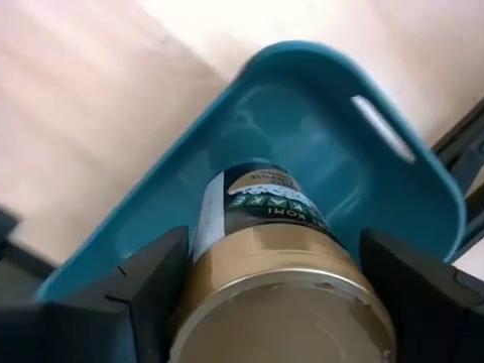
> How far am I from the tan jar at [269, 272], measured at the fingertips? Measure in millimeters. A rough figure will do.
39 millimeters
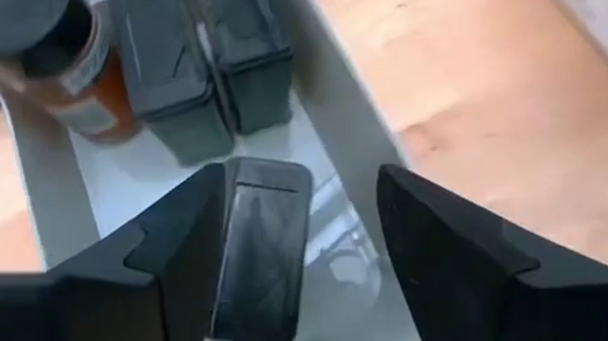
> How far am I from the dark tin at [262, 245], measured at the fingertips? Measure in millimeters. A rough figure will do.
36 millimeters
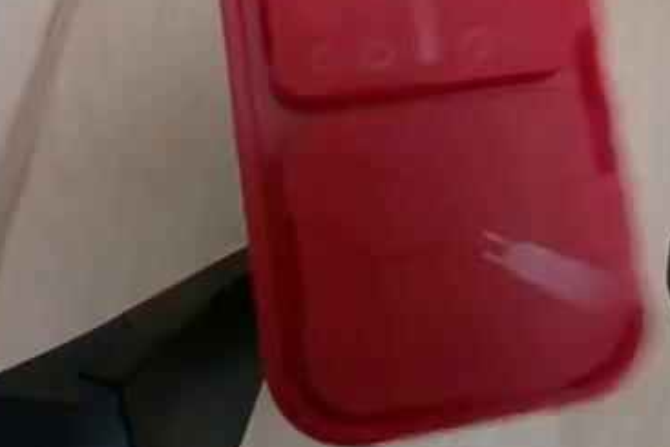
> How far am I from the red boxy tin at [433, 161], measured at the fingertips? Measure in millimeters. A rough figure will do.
45 millimeters
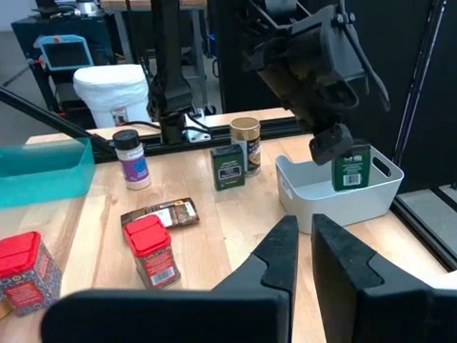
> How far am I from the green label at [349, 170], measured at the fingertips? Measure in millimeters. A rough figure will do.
417 millimeters
